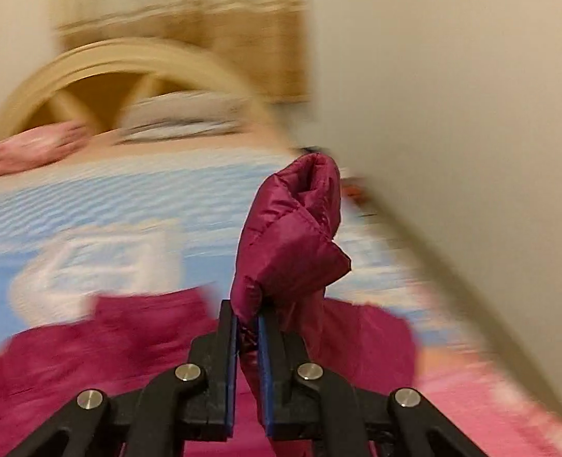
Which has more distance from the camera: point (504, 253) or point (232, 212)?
point (504, 253)
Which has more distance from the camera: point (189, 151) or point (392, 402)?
point (189, 151)
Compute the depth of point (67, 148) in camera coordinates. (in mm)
about 1199 mm
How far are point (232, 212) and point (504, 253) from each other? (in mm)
about 1035 mm
